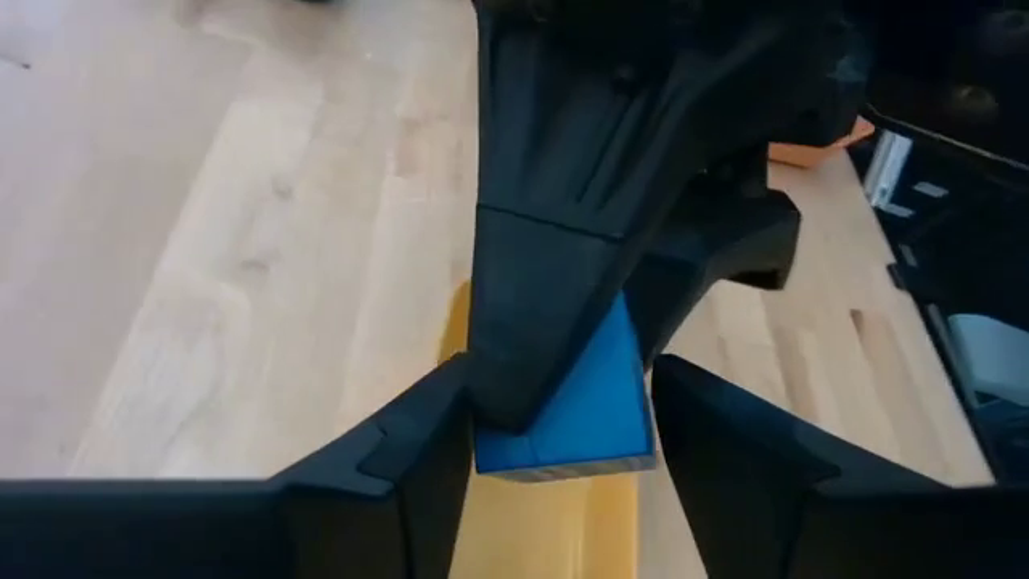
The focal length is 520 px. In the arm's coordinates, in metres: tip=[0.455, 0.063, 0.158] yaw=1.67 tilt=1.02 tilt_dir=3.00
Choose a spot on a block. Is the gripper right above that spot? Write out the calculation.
Block: pixel (566, 402)
Where the gripper would land: (566, 386)
Gap right in the image ≈ -0.006 m
Gap up in the image ≈ -0.010 m
Image right, in the arm's axes = (cos(yaw), sin(yaw)) = (cos(1.67), sin(1.67)) = (-0.099, 0.995)
Image up, in the arm's axes = (-sin(yaw), cos(yaw)) = (-0.995, -0.099)
Move = gap right × image right + gap up × image up = -0.006 × (-0.099, 0.995) + (-0.010) × (-0.995, -0.099) = (0.011, -0.005) m
Goal = tip + move = (0.455, 0.063) + (0.011, -0.005) = (0.466, 0.058) m
Distance to move = √(0.011² + (-0.005)²) = 0.012 m
Lined up (within 0.02 m)? 0.012 < 0.02, so yes
